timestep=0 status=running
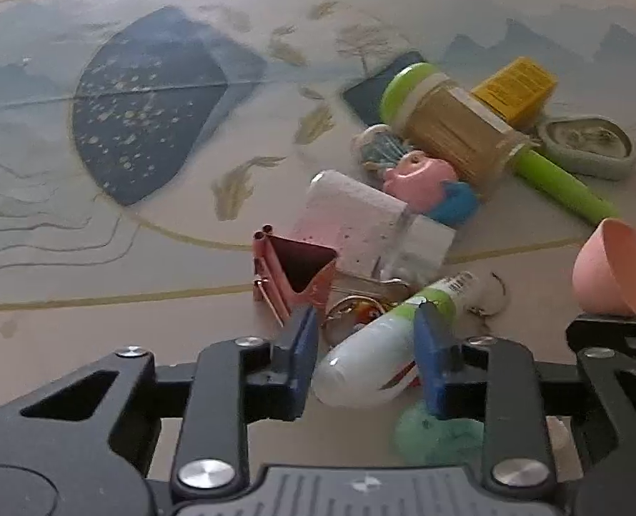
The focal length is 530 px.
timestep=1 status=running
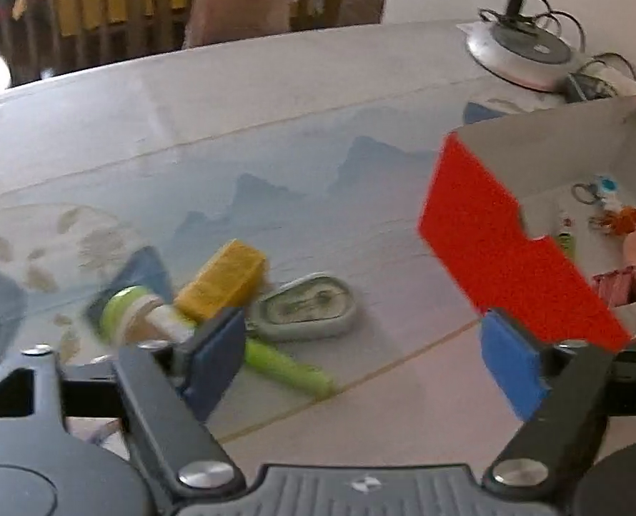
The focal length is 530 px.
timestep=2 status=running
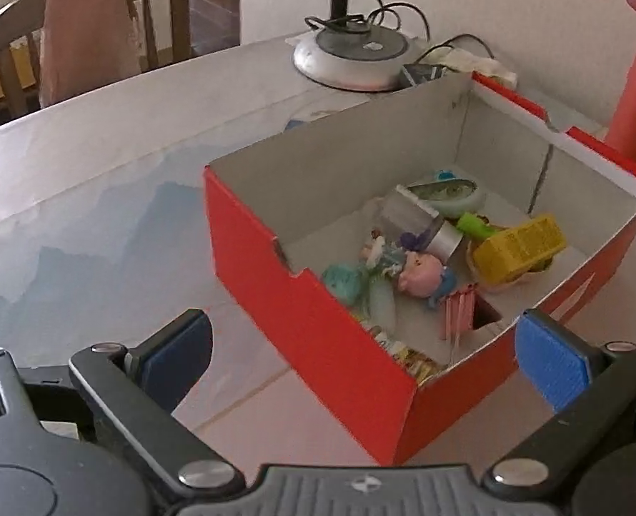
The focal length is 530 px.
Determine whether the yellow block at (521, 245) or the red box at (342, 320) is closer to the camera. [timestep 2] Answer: red box
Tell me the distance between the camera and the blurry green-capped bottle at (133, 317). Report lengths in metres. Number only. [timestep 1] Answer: 0.327
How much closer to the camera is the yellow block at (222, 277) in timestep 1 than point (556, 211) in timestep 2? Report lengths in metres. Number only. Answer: 0.071
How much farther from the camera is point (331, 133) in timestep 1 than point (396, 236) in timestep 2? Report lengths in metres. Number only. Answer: 0.119
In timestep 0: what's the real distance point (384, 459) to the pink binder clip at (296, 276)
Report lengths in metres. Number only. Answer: 0.084
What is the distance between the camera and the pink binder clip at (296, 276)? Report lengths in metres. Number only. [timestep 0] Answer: 0.206
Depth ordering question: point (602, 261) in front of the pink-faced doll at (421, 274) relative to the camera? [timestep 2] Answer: yes
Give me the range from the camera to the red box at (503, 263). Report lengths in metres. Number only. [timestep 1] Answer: 0.360
